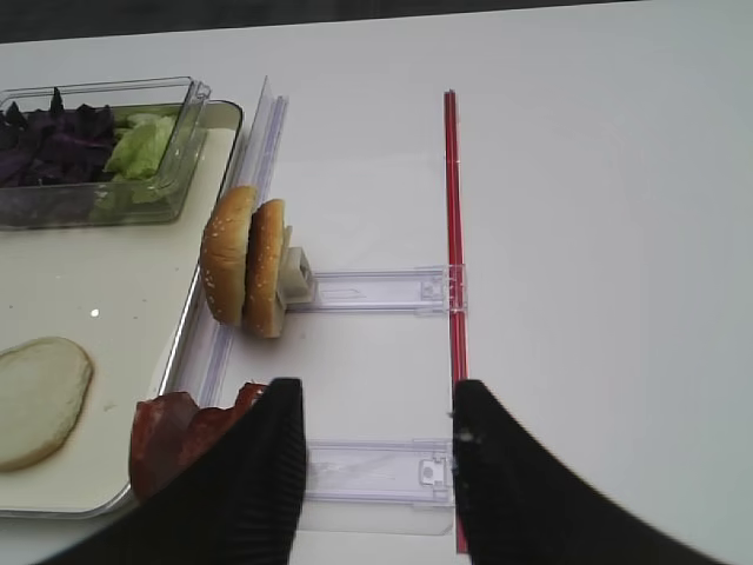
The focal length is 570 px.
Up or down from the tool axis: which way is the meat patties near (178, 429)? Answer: For pointing at the meat patties near (178, 429), the required vertical shift in the gripper's own frame is down.
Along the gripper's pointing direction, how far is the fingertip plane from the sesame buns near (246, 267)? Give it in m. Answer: About 0.218 m, forward only.
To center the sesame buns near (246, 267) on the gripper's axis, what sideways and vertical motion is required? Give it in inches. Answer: To center the sesame buns near (246, 267) on the tool axis, the gripper moves 3.1 in left and 2.4 in down.
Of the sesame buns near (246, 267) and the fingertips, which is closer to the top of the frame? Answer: The sesame buns near (246, 267) is nearer the top of the frame than the fingertips.
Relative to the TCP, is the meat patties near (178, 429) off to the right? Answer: No
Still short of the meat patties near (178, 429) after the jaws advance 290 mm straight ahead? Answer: No
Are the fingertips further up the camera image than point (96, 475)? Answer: Yes.
